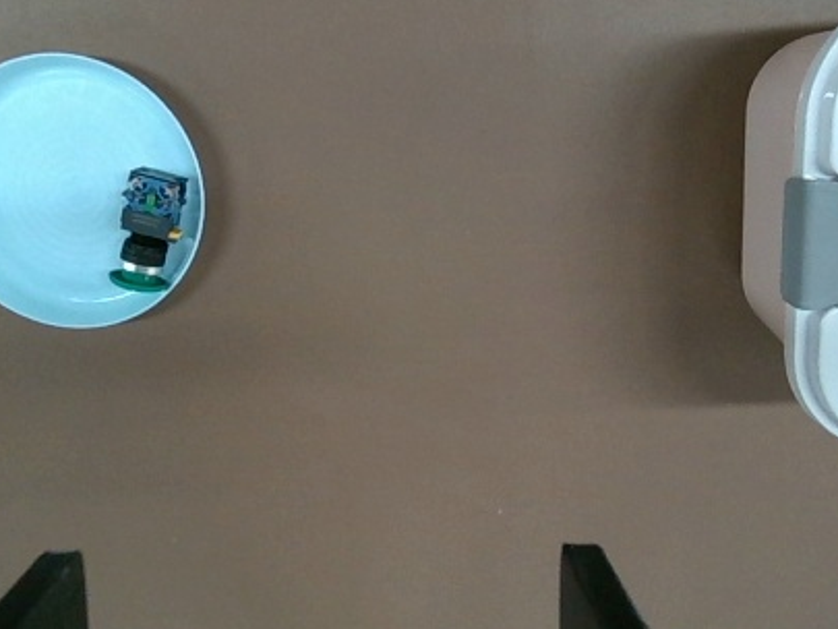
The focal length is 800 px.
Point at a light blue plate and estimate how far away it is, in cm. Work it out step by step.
Pixel: (38, 145)
Opposite edges: (67, 54), (67, 325)
Size in the image = 325 − 54 = 271 px
Real size ≈ 18.4 cm
Depth = focal length × real size ÷ size in the image = 800 × 18.4 ÷ 271 = 54.3 cm
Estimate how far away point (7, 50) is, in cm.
53.0
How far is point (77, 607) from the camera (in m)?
0.145
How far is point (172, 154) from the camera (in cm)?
53.6
